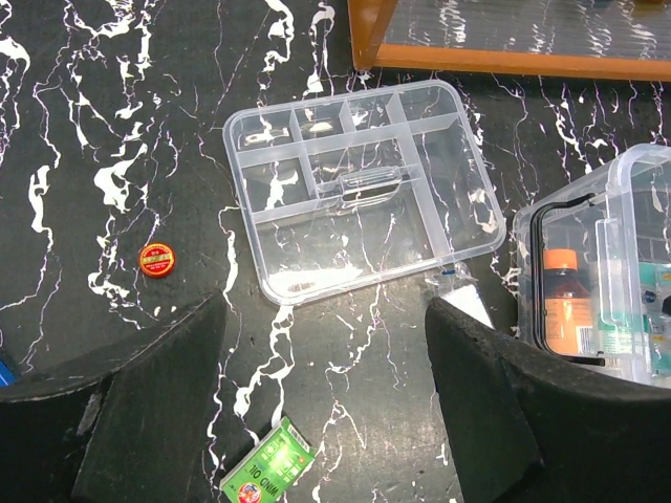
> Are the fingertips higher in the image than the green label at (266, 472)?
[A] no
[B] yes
B
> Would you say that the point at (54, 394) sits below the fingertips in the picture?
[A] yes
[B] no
A
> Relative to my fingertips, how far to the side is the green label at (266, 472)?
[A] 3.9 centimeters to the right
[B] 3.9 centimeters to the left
B
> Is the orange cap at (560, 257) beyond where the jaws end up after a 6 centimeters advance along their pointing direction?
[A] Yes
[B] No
A
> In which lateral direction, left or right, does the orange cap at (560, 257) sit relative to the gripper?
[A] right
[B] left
A
